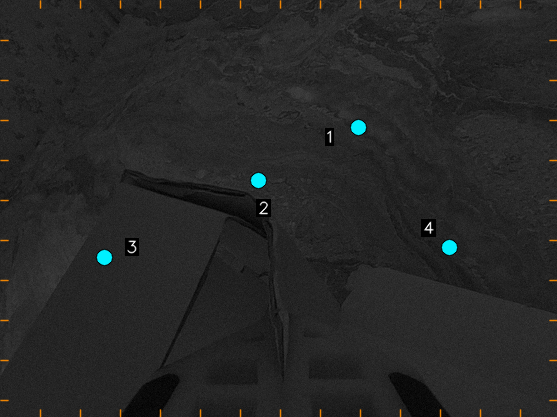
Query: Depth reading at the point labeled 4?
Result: That's 18.7 centimetres.
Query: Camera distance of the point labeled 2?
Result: Somewhere near 27.4 centimetres.
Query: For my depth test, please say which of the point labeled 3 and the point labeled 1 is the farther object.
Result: Looks like the point labeled 1.
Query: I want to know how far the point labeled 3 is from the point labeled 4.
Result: Approximately 17.2 centimetres.
